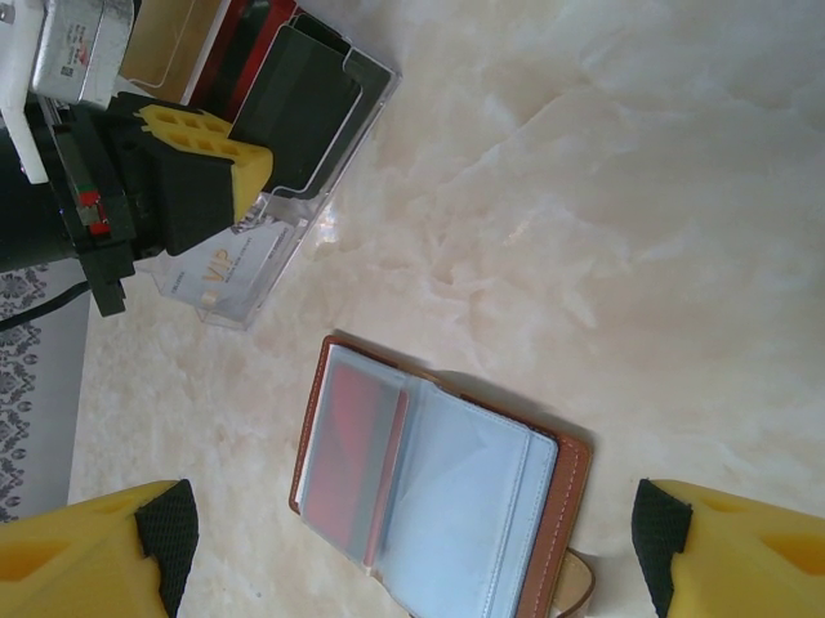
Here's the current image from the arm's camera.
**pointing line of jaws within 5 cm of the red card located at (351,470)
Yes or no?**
no

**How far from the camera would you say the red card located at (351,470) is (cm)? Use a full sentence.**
From the look of it, the red card located at (351,470) is 25.0 cm from the camera.

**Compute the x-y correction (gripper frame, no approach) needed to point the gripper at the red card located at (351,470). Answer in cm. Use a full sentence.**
The sideways and vertical offset from the gripper's axis to the red card located at (351,470) is 3.0 cm to the left and 10.6 cm down.

